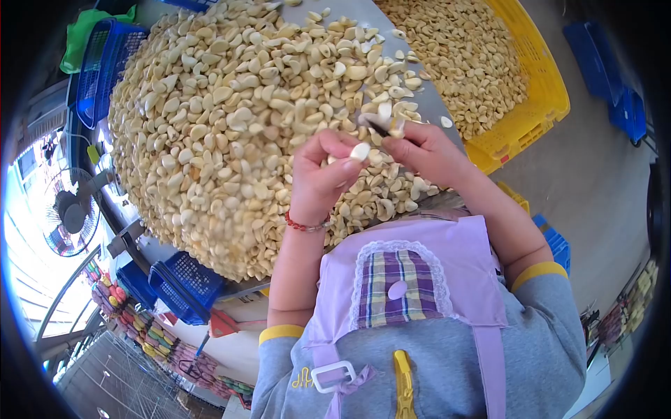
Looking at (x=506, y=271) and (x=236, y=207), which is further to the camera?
(x=236, y=207)

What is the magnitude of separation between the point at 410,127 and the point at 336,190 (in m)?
0.114

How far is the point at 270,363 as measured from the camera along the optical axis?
23.3cm

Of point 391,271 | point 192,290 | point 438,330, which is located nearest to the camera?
point 438,330

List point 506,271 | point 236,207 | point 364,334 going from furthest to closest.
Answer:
point 236,207, point 506,271, point 364,334

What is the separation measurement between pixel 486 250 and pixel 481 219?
38 mm

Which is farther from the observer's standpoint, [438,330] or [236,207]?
[236,207]

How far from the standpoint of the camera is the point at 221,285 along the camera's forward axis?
0.599 metres

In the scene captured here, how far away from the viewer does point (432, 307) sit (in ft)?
0.504

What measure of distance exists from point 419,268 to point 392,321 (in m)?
0.072

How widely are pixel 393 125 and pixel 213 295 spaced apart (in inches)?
25.85

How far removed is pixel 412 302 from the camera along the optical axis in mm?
160

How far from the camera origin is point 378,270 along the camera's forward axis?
0.691ft

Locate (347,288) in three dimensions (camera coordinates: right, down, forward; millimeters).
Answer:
(11, 75, 203)

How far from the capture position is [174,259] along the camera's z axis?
0.493 m

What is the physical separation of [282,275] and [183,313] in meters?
0.696

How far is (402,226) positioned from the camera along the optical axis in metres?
0.274

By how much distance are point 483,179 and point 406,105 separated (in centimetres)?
17.1

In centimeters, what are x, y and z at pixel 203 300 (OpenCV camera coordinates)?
(-38.7, 25.7, 50.2)

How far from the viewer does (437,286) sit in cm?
17.3

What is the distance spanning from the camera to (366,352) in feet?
0.563

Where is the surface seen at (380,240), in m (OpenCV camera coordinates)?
(0.056, 0.036, 0.268)
